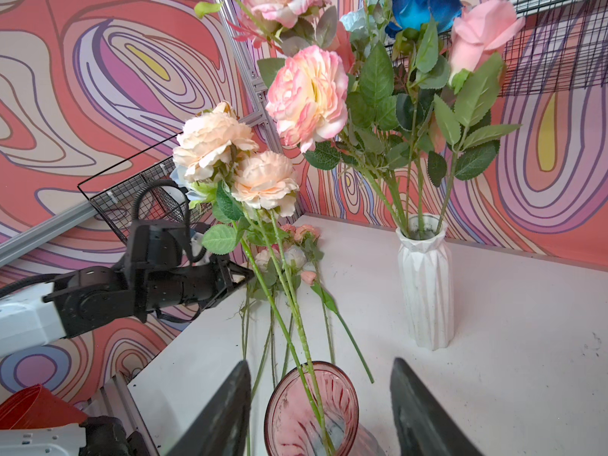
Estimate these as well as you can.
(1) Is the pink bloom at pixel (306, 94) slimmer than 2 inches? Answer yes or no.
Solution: No.
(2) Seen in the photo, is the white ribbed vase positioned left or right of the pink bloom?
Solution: right
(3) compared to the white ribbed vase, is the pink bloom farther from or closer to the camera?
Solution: closer
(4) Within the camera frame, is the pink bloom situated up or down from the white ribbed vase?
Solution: up
